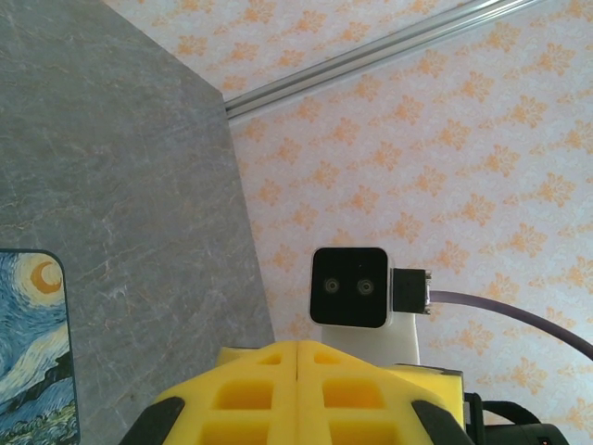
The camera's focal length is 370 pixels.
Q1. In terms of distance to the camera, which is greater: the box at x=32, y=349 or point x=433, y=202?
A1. point x=433, y=202

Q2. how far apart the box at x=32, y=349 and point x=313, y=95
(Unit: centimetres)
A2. 66.7

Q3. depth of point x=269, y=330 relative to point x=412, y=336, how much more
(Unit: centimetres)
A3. 48.7

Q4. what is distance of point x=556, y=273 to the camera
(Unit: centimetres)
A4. 59.0

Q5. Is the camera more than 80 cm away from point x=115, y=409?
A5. No

